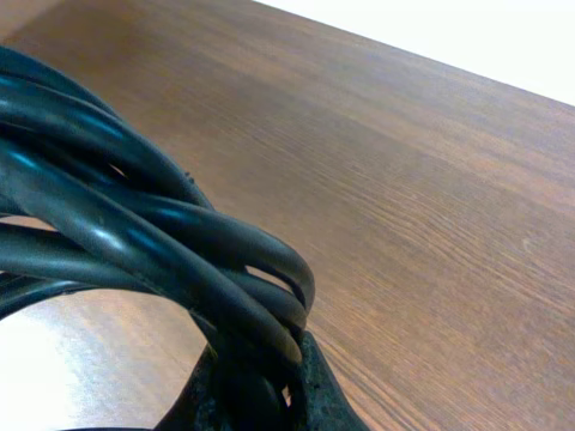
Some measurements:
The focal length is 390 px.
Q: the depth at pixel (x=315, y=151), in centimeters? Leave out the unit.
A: 47.1
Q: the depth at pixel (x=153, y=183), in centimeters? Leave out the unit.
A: 7.2
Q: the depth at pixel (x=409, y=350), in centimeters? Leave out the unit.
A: 34.3
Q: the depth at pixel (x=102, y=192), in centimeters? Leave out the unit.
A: 6.6
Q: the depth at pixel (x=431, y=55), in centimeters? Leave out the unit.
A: 52.3
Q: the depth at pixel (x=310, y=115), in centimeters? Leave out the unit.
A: 50.2
